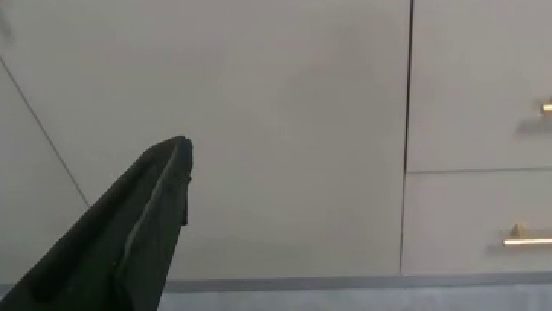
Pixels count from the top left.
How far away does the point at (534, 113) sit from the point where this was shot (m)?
0.430 m
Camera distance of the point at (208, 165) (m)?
0.518 m
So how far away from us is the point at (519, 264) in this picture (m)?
0.588 m
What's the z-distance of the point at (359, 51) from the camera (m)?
0.408 m
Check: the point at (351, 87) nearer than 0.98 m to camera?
yes
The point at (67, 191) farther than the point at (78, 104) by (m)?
0.087 m
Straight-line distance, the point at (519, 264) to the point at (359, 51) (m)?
0.370 m
